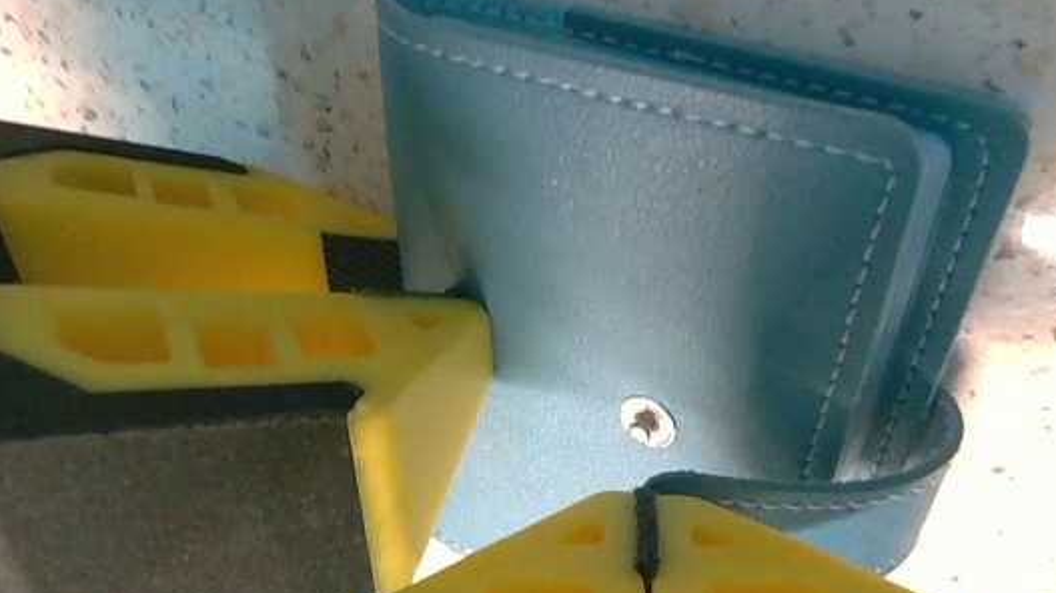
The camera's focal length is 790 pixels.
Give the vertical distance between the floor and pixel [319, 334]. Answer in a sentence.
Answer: Measured up from the floor, pixel [319, 334] is at 3.9 centimetres.
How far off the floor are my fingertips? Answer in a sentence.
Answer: To bring its tips level with the floor, the hand must descend 3.6 centimetres.
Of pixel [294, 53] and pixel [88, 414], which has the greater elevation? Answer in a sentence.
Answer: Of pixel [294, 53] and pixel [88, 414], pixel [88, 414] is higher.
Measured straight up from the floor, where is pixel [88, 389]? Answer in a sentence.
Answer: Pixel [88, 389] is 6.2 centimetres above the floor.
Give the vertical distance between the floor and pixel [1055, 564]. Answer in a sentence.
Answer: Pixel [1055, 564] is 0.0 centimetres above the floor.
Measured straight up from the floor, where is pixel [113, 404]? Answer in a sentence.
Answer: Pixel [113, 404] is 6.2 centimetres above the floor.
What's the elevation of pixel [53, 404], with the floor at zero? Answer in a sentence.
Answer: Pixel [53, 404] is 6.5 centimetres above the floor.
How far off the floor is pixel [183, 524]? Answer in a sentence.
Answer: Pixel [183, 524] is 6.3 centimetres above the floor.
